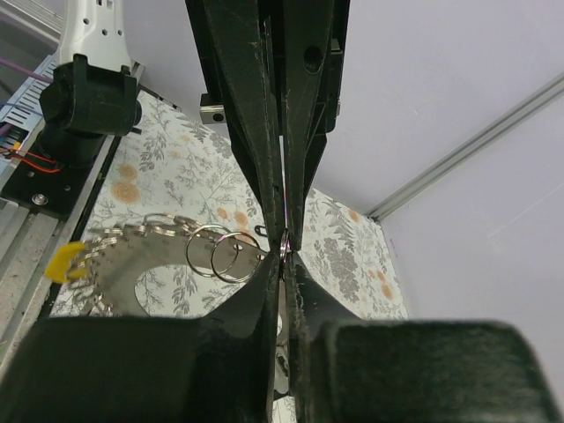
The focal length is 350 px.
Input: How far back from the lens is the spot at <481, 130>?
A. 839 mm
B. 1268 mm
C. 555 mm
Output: A.
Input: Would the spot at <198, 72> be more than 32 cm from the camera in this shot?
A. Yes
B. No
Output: A.
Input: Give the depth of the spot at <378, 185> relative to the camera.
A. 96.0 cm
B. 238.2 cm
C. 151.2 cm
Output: A.
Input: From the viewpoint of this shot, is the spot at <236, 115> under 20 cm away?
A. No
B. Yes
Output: B.
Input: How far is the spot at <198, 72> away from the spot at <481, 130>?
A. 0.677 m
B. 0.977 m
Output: A.
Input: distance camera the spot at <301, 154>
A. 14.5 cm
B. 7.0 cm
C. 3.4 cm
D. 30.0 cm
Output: A.
